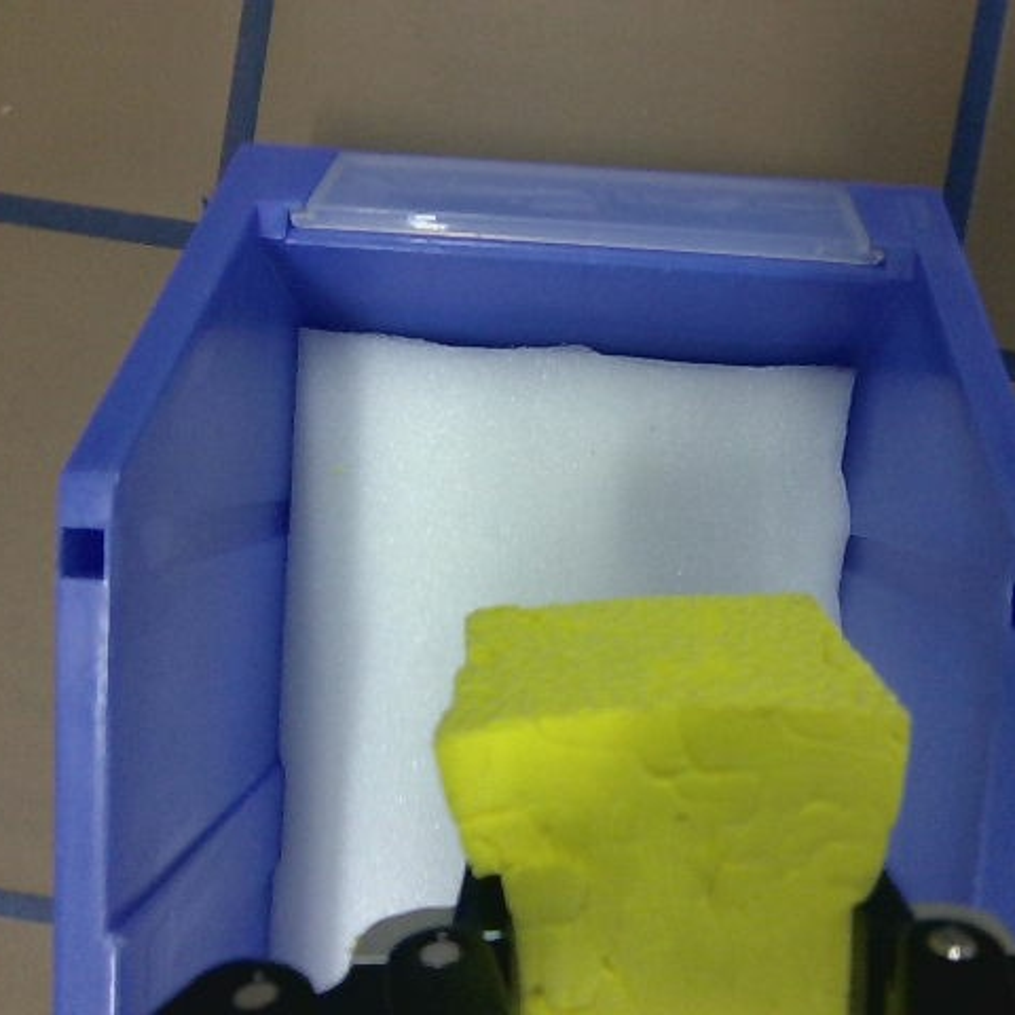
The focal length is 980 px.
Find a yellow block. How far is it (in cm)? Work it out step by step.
Location: (671, 770)
Edge pixels: (451, 804), (897, 804)
Apparent span = 897 - 451 = 446 px
Actual span ≈ 5.8 cm
Depth = focal length × actual span / apparent span = 980 × 5.8 / 446 = 12.7 cm
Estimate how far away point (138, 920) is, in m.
0.217
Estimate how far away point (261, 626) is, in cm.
28.4
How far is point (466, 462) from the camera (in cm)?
29.8
